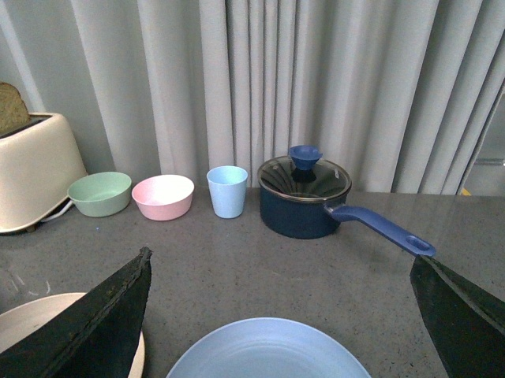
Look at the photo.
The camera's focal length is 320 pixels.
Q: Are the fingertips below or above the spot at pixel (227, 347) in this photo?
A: Above.
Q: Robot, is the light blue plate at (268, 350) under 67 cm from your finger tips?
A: Yep.
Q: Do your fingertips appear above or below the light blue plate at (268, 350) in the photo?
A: Above.
